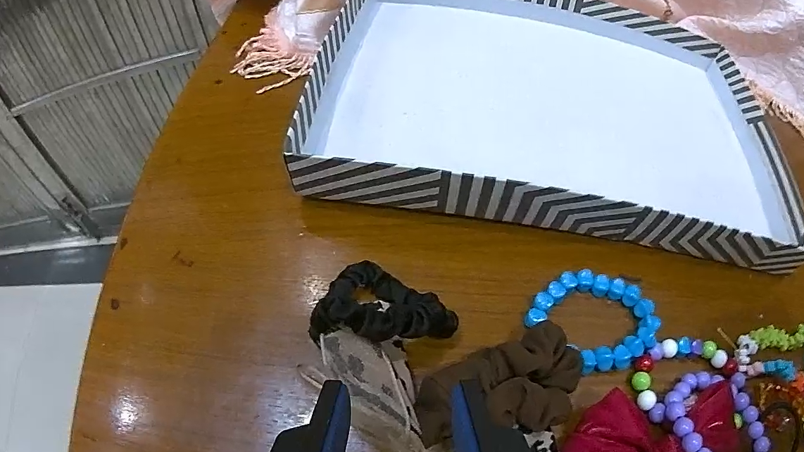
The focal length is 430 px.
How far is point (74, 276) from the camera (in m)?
1.133
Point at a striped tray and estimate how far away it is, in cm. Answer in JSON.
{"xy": [576, 113], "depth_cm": 26.3}
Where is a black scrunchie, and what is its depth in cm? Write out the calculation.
Position in the image: (415, 312)
Edge pixels: (317, 302), (441, 302)
Span in the image = 441 - 317 = 124 px
True span ≈ 5.3 cm
Distance = focal length * true span / span in the image = 430 * 5.3 / 124 = 18.4 cm
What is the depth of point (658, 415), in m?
0.169
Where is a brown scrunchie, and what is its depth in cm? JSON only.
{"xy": [529, 376], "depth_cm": 16.8}
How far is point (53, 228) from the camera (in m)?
1.141
